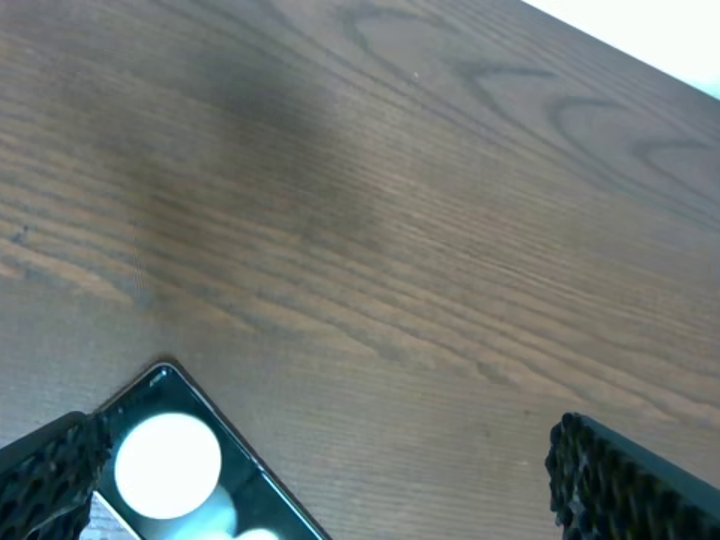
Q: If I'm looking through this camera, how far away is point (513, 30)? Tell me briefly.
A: About 448 millimetres.
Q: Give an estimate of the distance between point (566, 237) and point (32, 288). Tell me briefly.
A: Just about 394 millimetres.
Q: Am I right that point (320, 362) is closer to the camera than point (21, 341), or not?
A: Nope.
